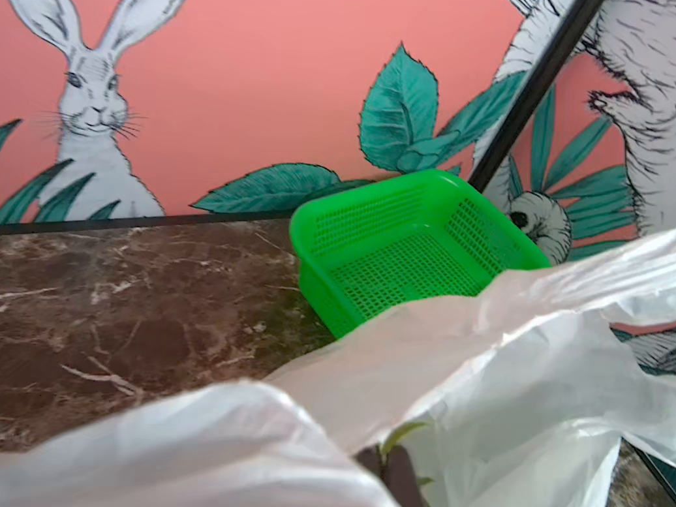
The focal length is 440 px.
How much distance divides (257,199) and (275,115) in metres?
0.141

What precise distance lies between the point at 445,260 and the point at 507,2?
1.286ft

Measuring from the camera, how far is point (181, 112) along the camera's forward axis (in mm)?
548

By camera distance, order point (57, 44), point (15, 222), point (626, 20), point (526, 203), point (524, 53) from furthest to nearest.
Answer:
1. point (526, 203)
2. point (524, 53)
3. point (626, 20)
4. point (15, 222)
5. point (57, 44)

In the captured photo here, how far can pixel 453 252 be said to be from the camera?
755 mm

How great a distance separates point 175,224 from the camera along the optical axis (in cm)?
61.5

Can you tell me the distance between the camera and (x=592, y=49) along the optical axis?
669mm

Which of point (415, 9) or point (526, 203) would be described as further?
point (526, 203)

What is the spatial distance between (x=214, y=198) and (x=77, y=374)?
287mm

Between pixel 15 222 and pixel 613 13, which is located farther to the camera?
pixel 613 13

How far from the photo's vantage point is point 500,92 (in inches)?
29.49

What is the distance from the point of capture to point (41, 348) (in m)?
0.456

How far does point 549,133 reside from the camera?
752 mm

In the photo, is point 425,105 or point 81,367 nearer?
point 81,367

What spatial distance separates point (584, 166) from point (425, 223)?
284mm

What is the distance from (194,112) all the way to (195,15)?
0.112 metres

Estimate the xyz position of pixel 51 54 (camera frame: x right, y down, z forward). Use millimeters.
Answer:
(-283, -188, 451)

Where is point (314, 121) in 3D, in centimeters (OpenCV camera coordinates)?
(-3.2, -18.4, 63.6)

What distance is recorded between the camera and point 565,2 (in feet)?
2.172

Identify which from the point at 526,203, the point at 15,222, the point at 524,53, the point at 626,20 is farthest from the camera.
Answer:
the point at 526,203

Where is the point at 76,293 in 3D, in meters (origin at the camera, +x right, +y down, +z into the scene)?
(-0.279, 0.038, 0.504)

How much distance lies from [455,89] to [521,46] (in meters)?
0.130

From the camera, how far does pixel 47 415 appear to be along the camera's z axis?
0.420 metres
